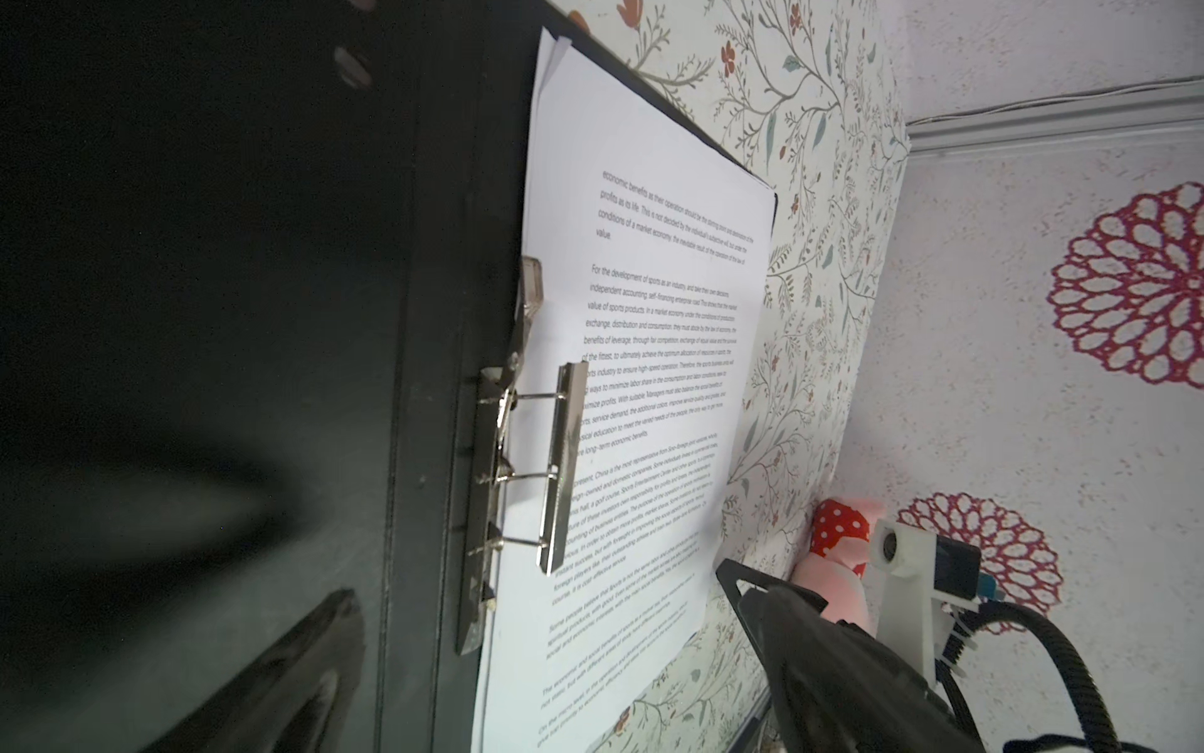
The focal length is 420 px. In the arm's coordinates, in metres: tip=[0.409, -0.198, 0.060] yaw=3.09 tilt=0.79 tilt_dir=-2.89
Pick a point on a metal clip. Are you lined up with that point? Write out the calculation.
Metal clip: pixel (559, 456)
Going straight down, the gripper lands at: (440, 511)
Offset right in the picture ≈ 0.031 m
Offset up in the picture ≈ 0.014 m
Picture right, in the arm's axes = (cos(yaw), sin(yaw)) = (cos(3.09), sin(3.09)) = (-0.999, 0.052)
Picture up, in the arm's axes = (-sin(yaw), cos(yaw)) = (-0.052, -0.999)
Move = offset right · picture right + offset up · picture up = 0.031 · (-0.999, 0.052) + 0.014 · (-0.052, -0.999) = (-0.032, -0.012) m
Goal = tip + move = (0.409, -0.198) + (-0.032, -0.012) = (0.377, -0.210) m
Distance to move = √((-0.032)² + (-0.012)²) = 0.034 m
Lined up (within 0.02 m)? 0.034 ≥ 0.02, so no
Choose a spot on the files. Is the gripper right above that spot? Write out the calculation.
Files: pixel (650, 327)
Going straight down, the gripper lands at: (440, 511)
Offset right in the picture ≈ 0.109 m
Offset up in the picture ≈ 0.043 m
Picture right, in the arm's axes = (cos(yaw), sin(yaw)) = (cos(3.09), sin(3.09)) = (-0.999, 0.052)
Picture up, in the arm's axes = (-sin(yaw), cos(yaw)) = (-0.052, -0.999)
Move = offset right · picture right + offset up · picture up = 0.109 · (-0.999, 0.052) + 0.043 · (-0.052, -0.999) = (-0.111, -0.037) m
Goal = tip + move = (0.409, -0.198) + (-0.111, -0.037) = (0.298, -0.235) m
Distance to move = √((-0.111)² + (-0.037)²) = 0.117 m
Lined up (within 0.02 m)? 0.117 ≥ 0.02, so no
